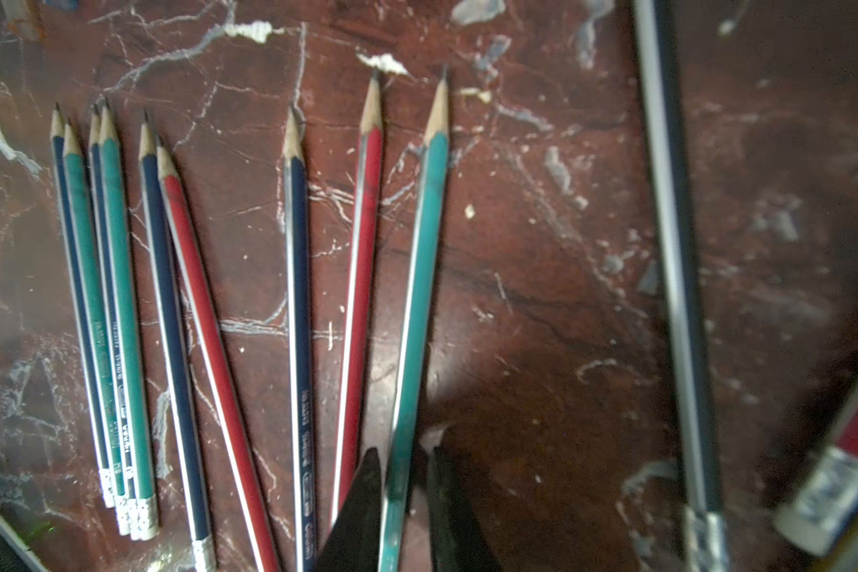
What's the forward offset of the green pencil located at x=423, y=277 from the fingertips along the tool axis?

0.02 m

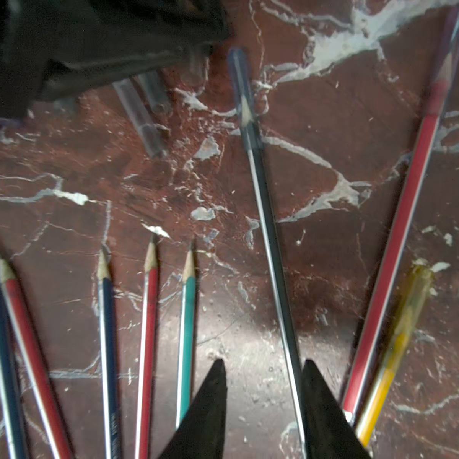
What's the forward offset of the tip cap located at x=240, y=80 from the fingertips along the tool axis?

0.08 m

